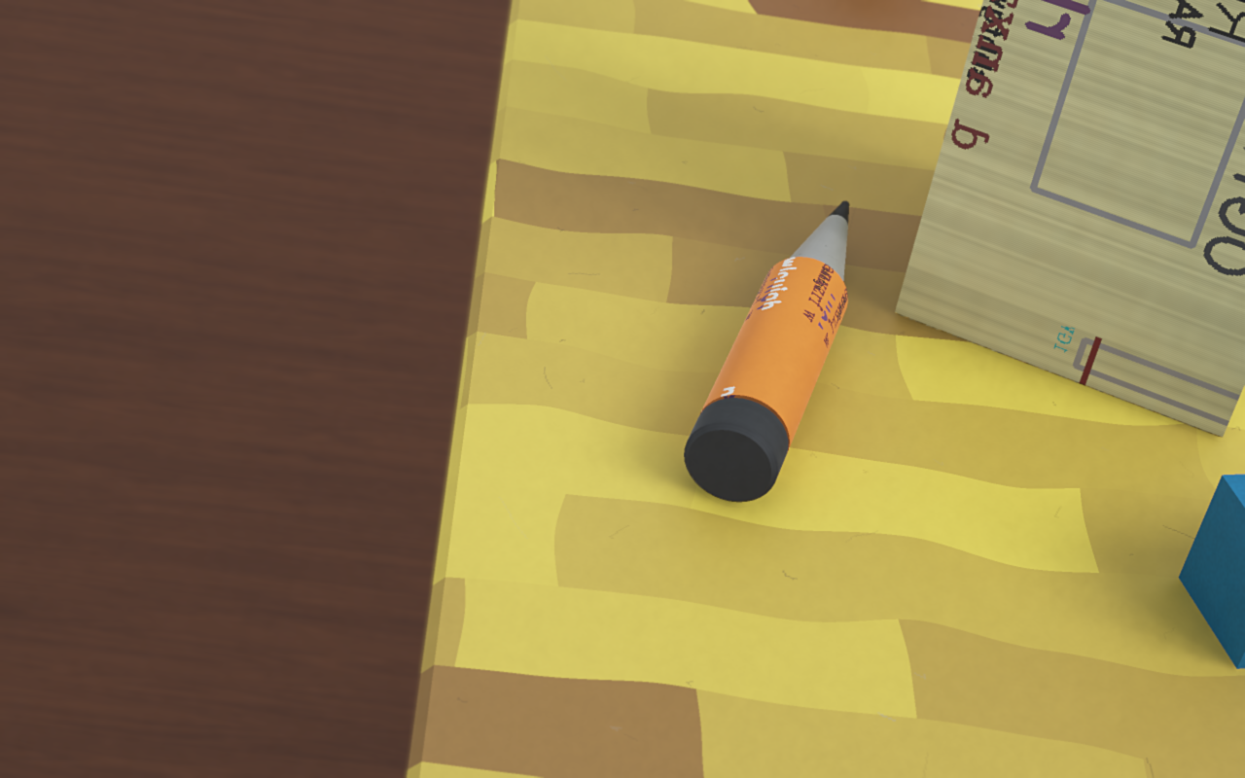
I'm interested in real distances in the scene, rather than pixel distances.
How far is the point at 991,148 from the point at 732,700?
131mm

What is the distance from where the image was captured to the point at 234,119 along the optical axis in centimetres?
214.9

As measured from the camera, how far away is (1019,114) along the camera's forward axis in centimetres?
40.0

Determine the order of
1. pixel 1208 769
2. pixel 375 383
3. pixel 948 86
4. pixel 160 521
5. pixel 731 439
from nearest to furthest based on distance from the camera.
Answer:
1. pixel 1208 769
2. pixel 731 439
3. pixel 948 86
4. pixel 160 521
5. pixel 375 383

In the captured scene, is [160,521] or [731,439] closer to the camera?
[731,439]

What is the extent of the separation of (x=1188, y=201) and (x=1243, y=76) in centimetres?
2.8

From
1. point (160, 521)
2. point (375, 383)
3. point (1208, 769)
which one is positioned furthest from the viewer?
point (375, 383)

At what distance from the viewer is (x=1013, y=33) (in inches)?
15.43

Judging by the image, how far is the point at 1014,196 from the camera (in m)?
0.409

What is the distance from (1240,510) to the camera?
1.183 feet

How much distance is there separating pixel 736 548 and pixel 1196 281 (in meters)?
0.109

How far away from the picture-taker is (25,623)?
5.054 ft

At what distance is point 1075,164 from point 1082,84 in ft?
0.055

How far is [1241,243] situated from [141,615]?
1282mm

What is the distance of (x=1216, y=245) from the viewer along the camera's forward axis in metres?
0.396

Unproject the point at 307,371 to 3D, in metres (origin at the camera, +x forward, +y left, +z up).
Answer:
(1.832, 0.278, 0.016)

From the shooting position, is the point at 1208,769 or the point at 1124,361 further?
the point at 1124,361

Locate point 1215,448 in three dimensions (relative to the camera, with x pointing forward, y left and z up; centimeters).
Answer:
(41.5, -11.9, -1.2)

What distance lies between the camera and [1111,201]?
1.316 feet

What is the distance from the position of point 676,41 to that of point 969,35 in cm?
8.3

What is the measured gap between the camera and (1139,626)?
1.208 ft

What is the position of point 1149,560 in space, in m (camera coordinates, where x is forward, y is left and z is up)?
(0.383, -0.098, -0.032)

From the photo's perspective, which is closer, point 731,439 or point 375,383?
point 731,439
